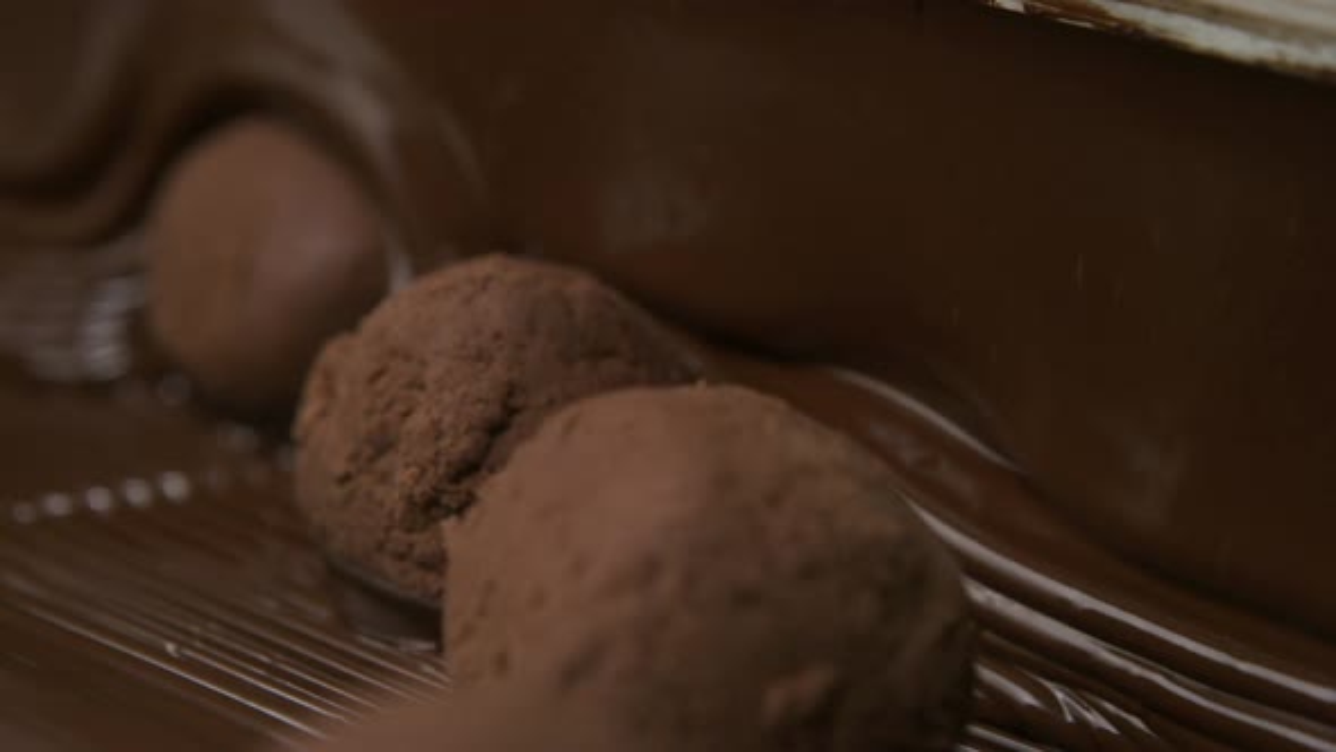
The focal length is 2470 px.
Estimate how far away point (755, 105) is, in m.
0.168
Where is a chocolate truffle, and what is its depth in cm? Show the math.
Position in the image: (456, 402)
Edge pixels: (306, 515), (605, 288)
Size in pixels = √((605 − 306)² + (515 − 288)²) = 375 px
Actual size ≈ 2.5 cm
Distance from the camera = focal length × actual size ÷ size in pixels = 2470 × 2.5 ÷ 375 = 16.5 cm
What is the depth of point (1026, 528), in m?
0.160
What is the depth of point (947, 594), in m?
0.141
